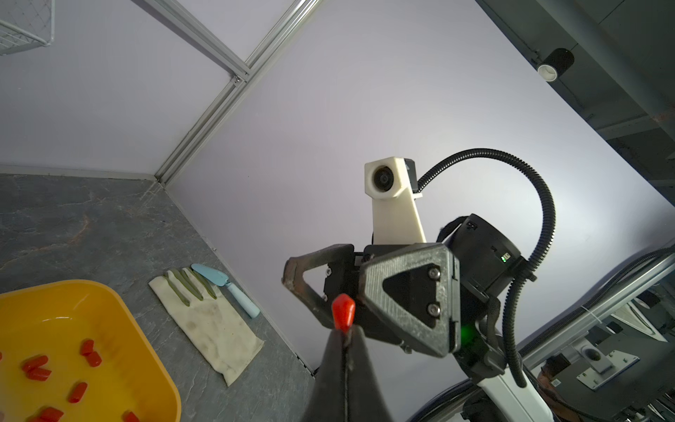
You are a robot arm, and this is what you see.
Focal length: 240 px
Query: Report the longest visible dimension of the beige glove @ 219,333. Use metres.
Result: 0.252 metres
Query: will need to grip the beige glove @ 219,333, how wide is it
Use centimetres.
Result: 11.5 centimetres
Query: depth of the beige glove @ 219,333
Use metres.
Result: 0.501 metres
